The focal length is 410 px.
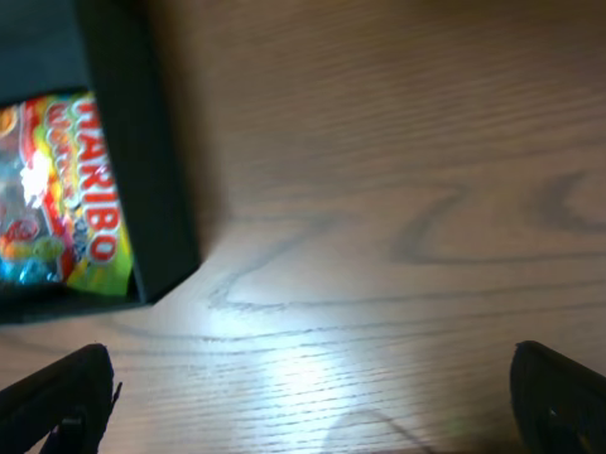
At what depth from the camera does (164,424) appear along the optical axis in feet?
1.075

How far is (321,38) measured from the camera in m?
0.265

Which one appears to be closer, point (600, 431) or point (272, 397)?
point (600, 431)

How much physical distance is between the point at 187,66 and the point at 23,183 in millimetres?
137

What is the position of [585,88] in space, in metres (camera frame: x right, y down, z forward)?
(0.177, -0.087, 0.253)

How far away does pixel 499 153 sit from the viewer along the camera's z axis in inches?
10.44

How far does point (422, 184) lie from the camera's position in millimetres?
274

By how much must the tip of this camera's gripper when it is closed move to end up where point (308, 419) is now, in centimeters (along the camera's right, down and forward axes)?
(0.4, 11.3, 21.8)

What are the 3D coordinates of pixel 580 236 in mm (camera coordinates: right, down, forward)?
(184, 6, 268)

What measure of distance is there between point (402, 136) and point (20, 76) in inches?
10.55

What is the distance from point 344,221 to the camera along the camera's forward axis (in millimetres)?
284

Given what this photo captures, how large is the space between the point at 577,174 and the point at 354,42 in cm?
16.8

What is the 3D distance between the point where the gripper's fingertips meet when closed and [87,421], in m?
0.048

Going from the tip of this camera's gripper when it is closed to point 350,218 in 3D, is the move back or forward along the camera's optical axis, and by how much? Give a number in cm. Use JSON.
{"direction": "forward", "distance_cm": 18.8}

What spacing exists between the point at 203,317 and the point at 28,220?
0.139m

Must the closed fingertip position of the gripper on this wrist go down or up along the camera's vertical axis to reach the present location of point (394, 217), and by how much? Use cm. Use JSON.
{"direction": "up", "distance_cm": 4.1}

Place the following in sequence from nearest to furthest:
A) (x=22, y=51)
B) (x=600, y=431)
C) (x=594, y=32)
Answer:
(x=600, y=431) → (x=594, y=32) → (x=22, y=51)

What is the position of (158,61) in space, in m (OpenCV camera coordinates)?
(-0.099, -0.114, 0.279)

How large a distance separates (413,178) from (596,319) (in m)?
0.159

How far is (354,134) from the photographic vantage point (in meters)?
0.273

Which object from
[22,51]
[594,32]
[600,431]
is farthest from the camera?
[22,51]

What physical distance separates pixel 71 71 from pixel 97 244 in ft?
0.400

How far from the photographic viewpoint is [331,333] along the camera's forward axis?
0.299 m

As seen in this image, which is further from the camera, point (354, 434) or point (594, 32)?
point (354, 434)

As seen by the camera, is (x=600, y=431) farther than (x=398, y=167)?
No

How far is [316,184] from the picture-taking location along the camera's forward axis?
0.282m

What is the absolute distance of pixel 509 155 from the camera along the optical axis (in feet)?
0.868
